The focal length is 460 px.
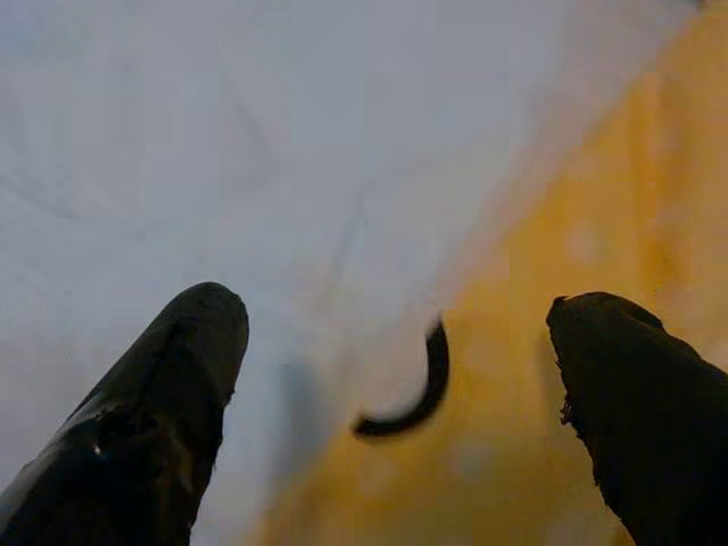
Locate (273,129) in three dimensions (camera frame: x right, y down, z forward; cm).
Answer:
(-3.5, -5.4, 17.6)

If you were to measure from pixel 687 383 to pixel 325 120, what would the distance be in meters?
0.15

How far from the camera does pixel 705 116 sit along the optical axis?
6.51 inches

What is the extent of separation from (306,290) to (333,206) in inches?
1.27

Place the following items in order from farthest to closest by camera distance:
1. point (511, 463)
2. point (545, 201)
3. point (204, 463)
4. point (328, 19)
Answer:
point (328, 19) → point (545, 201) → point (511, 463) → point (204, 463)

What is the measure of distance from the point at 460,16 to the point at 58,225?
0.18 meters

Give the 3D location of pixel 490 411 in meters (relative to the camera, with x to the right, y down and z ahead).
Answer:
(0.033, 0.038, 0.123)

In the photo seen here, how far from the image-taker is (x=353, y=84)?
0.609 feet

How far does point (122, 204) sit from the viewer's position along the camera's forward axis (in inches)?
6.40

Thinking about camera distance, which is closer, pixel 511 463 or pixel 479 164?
pixel 511 463

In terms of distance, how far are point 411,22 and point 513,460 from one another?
0.587 ft

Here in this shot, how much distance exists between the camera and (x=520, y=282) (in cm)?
14.1

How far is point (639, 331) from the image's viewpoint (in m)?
0.08

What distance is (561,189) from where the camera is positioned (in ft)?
0.51

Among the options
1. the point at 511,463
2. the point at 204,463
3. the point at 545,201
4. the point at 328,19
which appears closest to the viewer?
the point at 204,463

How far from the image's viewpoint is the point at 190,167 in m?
0.17

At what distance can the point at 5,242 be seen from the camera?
15.7cm

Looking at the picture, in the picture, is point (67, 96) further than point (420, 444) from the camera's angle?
Yes

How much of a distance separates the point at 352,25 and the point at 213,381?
0.18m

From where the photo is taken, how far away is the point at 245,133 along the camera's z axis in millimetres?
176

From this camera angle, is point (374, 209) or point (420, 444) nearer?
point (420, 444)

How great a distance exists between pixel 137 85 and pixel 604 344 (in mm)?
194

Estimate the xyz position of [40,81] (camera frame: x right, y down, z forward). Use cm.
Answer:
(-13.5, -7.8, 19.0)
